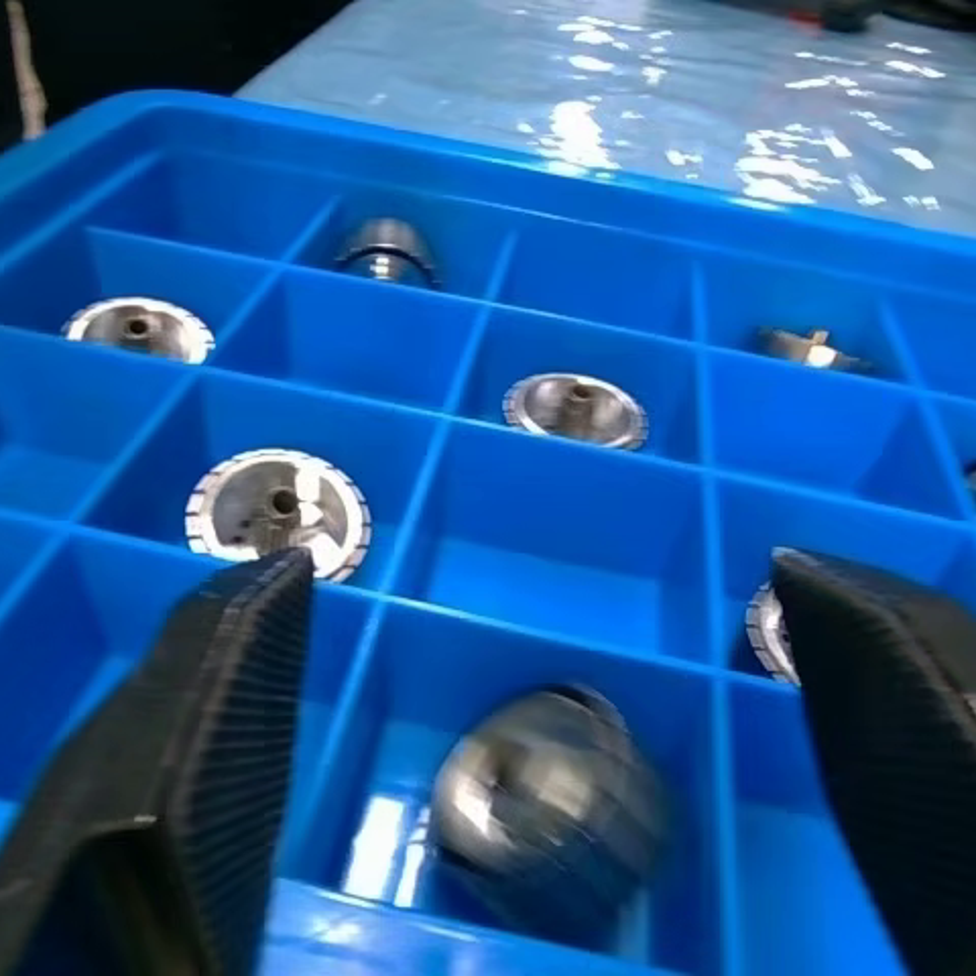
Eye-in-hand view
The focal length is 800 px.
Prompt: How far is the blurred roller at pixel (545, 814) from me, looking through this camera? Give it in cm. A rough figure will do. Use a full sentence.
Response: In this image, the depth of the blurred roller at pixel (545, 814) is roughly 11 centimeters.

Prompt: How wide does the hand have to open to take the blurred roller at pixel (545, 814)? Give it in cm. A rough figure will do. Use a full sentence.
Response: The true width of the blurred roller at pixel (545, 814) is 3 centimeters.

